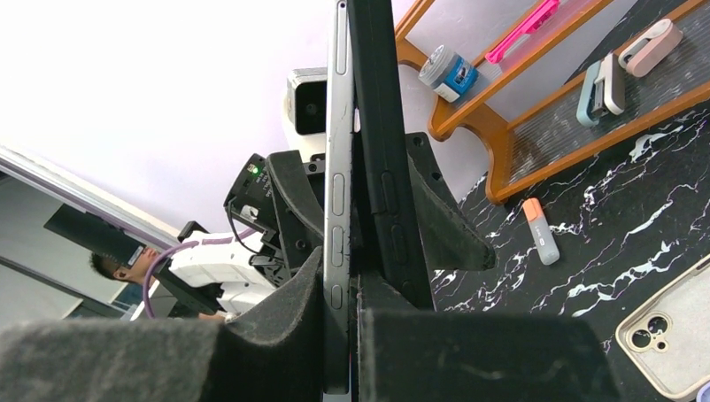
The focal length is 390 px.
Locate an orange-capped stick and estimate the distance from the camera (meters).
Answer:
[541,230], 0.493 meters

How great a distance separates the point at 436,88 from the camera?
1.982 ft

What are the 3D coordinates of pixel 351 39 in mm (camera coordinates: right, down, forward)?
(-1, -43, 104)

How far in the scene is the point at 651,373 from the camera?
0.304 metres

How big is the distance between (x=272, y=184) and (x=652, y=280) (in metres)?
0.355

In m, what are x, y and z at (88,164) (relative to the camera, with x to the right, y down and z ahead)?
(-0.520, -0.072, 0.751)

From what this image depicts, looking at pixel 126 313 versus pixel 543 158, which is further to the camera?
pixel 126 313

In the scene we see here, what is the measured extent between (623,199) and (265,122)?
572 mm

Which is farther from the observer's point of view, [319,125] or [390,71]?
[319,125]

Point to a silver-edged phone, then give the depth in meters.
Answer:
(336,170), 0.104 meters

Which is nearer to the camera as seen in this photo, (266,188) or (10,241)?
(266,188)

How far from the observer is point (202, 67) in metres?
0.679

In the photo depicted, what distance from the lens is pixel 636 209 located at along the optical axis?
406mm

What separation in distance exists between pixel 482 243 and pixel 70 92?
789mm

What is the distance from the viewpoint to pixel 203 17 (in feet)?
2.124

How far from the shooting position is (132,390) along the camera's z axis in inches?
1.17

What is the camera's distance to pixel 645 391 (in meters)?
0.303

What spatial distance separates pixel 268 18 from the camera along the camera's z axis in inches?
25.57

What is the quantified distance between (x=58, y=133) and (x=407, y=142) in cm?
75.1
